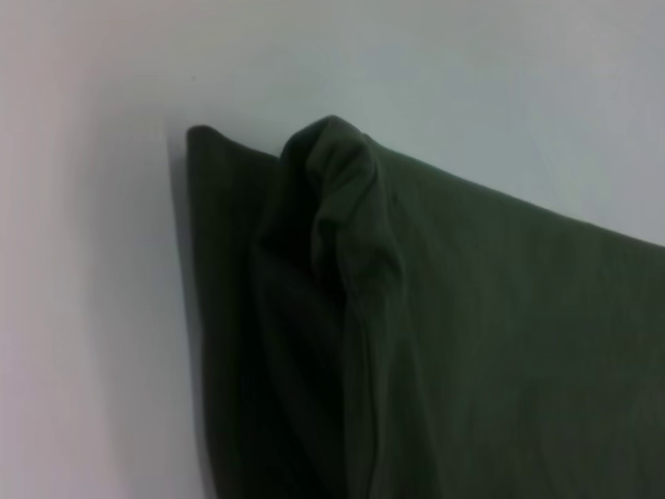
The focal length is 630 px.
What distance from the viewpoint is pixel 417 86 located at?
0.30 m

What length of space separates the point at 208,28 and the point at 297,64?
3.9cm

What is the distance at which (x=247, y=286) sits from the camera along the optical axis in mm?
193

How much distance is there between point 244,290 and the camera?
192mm

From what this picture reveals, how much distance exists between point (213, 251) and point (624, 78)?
16.77 inches

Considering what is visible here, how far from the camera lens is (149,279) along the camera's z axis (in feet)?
0.59

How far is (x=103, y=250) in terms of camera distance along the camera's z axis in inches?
6.84

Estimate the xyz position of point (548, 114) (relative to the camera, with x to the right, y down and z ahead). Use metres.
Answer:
(0.134, -0.083, 0.383)

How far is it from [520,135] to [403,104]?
0.309 ft

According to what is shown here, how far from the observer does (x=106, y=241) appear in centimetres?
17.5

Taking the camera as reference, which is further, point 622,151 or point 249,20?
point 622,151

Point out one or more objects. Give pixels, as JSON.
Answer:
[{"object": "shirt", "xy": [352, 270]}]

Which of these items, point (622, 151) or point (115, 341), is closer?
point (115, 341)

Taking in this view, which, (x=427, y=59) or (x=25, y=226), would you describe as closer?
(x=25, y=226)

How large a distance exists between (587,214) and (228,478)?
279mm

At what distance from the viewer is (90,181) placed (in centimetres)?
17.9

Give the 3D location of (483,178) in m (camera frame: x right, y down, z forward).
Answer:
(0.078, -0.037, 0.312)

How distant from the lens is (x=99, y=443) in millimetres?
156
